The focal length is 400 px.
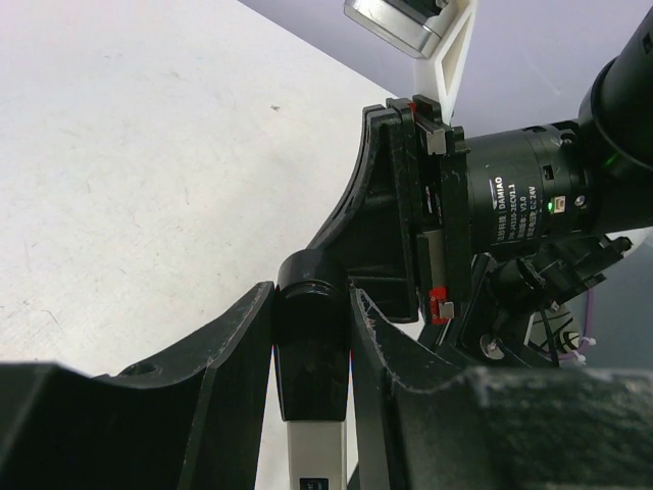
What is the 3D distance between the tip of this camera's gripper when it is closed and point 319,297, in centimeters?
0.8

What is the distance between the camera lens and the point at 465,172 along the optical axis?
0.517ft

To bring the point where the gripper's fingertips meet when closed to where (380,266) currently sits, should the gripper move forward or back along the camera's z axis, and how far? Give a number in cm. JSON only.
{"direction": "forward", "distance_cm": 4.3}

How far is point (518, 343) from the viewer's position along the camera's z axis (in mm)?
443

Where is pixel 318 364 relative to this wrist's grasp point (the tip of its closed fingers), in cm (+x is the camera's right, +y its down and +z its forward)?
(0.3, 2.6, 0.1)

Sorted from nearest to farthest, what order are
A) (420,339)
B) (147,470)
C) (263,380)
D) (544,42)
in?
(147,470) → (263,380) → (420,339) → (544,42)

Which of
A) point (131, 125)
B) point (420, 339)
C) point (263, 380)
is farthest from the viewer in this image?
point (131, 125)

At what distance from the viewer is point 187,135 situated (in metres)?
0.492

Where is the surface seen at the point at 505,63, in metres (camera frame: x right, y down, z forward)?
(0.267, -0.273, 0.585)

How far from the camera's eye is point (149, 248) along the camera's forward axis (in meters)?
0.400

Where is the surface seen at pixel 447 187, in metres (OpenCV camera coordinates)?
(0.049, -0.025, 0.160)

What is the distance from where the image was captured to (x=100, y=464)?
44 millimetres

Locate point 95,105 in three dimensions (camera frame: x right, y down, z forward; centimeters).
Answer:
(-27.7, -17.4, 48.0)

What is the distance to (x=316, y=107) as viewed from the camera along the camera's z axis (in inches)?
23.08

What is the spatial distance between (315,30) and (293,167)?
0.330 metres

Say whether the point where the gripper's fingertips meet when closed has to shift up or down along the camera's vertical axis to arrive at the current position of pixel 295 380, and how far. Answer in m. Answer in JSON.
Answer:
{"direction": "down", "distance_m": 0.032}

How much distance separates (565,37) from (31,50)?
2.276ft

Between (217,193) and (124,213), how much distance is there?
3.93 inches

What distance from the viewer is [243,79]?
0.578 m

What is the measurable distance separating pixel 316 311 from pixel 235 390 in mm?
57

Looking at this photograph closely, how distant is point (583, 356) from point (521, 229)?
374 millimetres

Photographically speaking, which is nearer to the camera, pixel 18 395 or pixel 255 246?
pixel 18 395

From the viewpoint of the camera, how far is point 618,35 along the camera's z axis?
0.503m

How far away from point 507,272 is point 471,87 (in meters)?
0.339

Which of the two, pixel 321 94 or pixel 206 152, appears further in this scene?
pixel 321 94

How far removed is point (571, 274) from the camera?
1.184 ft
